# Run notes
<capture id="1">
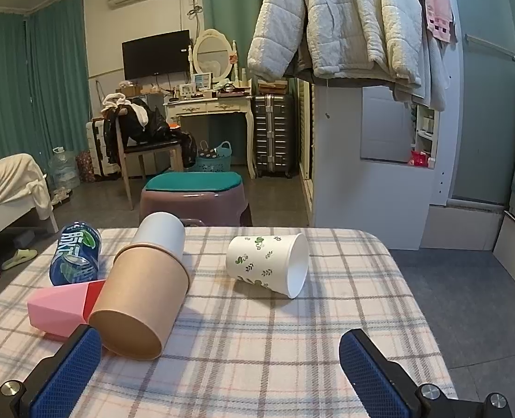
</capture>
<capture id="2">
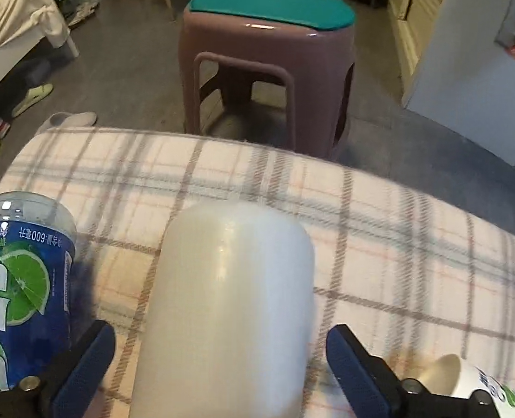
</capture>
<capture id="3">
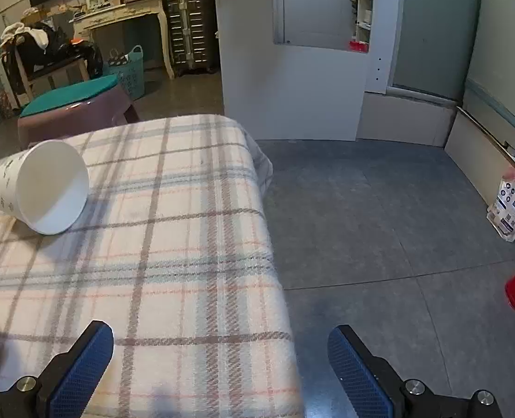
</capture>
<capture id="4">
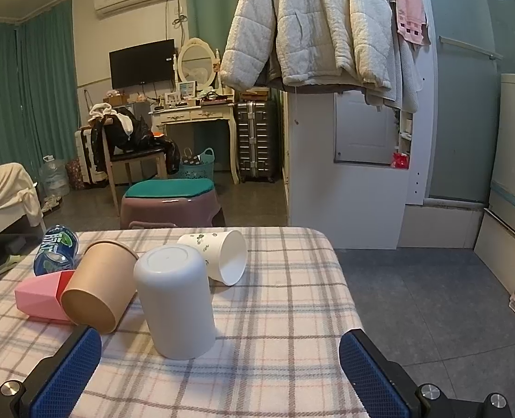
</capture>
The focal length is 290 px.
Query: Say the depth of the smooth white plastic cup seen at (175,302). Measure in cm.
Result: The scene depth at the smooth white plastic cup seen at (175,302) is 23.1 cm.
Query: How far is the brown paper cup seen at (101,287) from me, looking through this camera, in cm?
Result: Seen from the camera, the brown paper cup seen at (101,287) lies at a depth of 26.5 cm.
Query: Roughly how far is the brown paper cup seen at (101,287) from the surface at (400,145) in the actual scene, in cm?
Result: The segment joining the brown paper cup seen at (101,287) and the surface at (400,145) has a length of 150.1 cm.
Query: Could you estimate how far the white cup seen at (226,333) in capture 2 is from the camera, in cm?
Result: The white cup seen at (226,333) in capture 2 appears at a camera distance of 8.3 cm.
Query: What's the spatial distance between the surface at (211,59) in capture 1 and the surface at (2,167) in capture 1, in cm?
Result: A straight line from the surface at (211,59) in capture 1 to the surface at (2,167) in capture 1 would be 201.9 cm long.
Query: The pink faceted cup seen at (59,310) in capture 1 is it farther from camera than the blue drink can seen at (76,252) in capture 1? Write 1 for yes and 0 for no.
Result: 0
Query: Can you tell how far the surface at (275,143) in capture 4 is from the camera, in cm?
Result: The distance between the camera and the surface at (275,143) in capture 4 comes out to 250.5 cm.
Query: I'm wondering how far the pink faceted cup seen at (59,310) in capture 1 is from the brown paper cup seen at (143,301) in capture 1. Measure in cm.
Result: A straight line from the brown paper cup seen at (143,301) in capture 1 to the pink faceted cup seen at (59,310) in capture 1 would be 9.9 cm long.
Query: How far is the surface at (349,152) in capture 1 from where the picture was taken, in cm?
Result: The surface at (349,152) in capture 1 sits 121.5 cm from the camera.
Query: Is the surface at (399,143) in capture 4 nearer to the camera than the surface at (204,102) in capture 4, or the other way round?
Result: Depth-wise, of the surface at (204,102) in capture 4 and the surface at (399,143) in capture 4, the nearer is the surface at (399,143) in capture 4.
